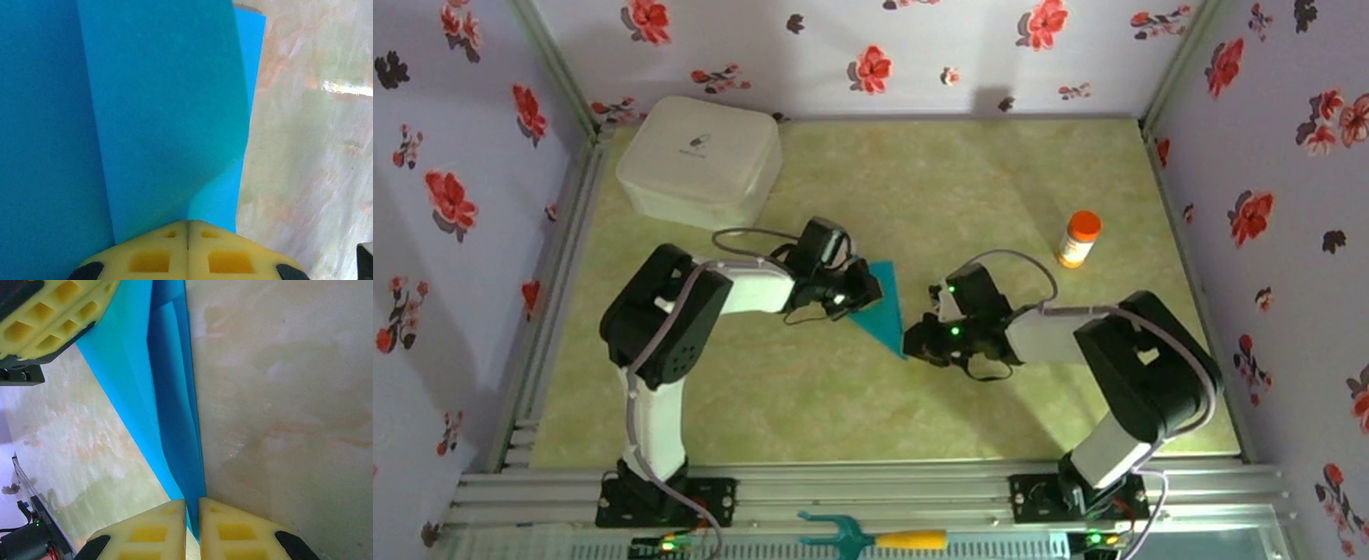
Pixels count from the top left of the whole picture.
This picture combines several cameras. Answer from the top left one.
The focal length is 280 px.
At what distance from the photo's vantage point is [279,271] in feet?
0.203

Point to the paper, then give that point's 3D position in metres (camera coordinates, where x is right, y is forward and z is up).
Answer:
(157,89), at (-0.006, 0.061, 0.011)

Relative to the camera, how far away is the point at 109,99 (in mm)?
58

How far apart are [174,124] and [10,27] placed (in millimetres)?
37

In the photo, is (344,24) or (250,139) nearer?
(250,139)

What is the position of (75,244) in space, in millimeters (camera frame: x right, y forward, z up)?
(-27, 67, -25)

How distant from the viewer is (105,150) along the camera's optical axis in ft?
0.202

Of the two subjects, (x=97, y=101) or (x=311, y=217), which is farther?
(x=311, y=217)

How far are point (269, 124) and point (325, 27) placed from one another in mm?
60

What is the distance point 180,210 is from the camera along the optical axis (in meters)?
0.082

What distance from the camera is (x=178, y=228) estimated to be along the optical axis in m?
0.083

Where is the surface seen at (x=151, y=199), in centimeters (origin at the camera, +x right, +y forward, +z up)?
(-0.9, 7.2, -1.5)

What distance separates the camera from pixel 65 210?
6.2 centimetres

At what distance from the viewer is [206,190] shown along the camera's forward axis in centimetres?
8.8

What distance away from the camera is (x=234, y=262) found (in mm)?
73

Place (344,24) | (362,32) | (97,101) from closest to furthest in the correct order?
(97,101) < (344,24) < (362,32)

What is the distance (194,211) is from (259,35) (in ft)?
0.206

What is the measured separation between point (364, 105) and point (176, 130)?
0.219m
